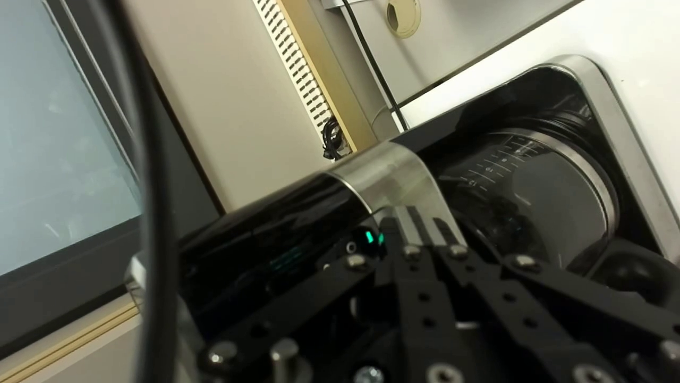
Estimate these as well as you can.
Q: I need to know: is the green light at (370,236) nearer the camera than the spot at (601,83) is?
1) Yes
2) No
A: 1
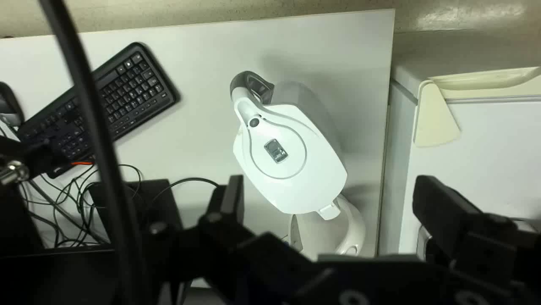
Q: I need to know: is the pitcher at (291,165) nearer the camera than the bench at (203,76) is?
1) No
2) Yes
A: 2
